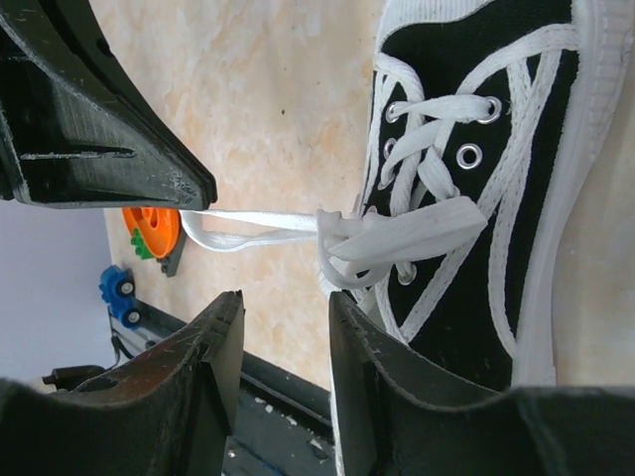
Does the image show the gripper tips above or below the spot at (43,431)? above
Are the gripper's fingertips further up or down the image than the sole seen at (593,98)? down
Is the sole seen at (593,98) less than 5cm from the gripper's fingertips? no
